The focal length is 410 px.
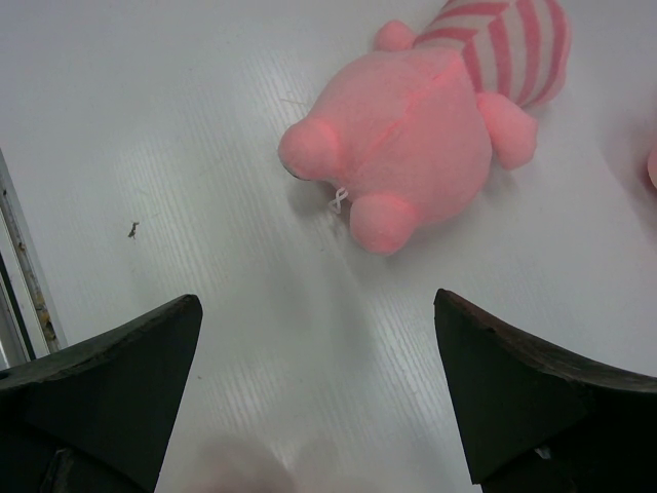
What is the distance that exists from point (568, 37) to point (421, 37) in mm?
87

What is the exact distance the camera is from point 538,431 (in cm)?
7.5

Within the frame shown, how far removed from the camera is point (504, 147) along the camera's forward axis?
0.25 metres

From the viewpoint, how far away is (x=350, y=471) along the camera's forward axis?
273 mm

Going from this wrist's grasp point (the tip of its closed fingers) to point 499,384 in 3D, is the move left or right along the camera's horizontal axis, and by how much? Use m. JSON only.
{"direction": "right", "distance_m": 0.044}

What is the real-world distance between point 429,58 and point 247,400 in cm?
24.7

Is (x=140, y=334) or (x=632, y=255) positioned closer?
(x=140, y=334)

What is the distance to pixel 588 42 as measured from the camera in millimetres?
306

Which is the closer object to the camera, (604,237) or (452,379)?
(452,379)

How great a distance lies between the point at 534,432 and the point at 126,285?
0.918 ft

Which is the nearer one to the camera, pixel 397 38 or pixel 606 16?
pixel 397 38

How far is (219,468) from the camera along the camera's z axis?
0.27 m

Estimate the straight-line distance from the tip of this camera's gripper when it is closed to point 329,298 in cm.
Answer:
13.8

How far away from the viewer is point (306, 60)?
0.30 m

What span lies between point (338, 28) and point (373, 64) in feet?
0.30

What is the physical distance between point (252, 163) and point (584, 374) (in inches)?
10.25

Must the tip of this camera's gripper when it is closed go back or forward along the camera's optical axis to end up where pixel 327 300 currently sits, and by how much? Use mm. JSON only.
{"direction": "forward", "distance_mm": 137}

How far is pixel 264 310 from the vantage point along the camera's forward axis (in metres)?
0.28

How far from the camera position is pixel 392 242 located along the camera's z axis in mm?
229

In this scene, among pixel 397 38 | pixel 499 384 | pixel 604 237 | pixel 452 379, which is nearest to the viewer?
pixel 499 384

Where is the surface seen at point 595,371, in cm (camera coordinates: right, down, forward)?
(5.0, 2.3, 7.5)

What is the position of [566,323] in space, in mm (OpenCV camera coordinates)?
(166, 52, 284)

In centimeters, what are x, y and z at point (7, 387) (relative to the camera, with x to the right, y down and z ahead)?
(-5.3, 2.3, 6.6)

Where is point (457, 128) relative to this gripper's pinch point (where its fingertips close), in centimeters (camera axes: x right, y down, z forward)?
(7.7, -8.7, 7.9)

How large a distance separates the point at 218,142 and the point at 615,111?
11.70 inches

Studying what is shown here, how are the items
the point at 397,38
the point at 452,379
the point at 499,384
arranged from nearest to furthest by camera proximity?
the point at 499,384 < the point at 452,379 < the point at 397,38

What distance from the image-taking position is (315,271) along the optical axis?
0.29 m
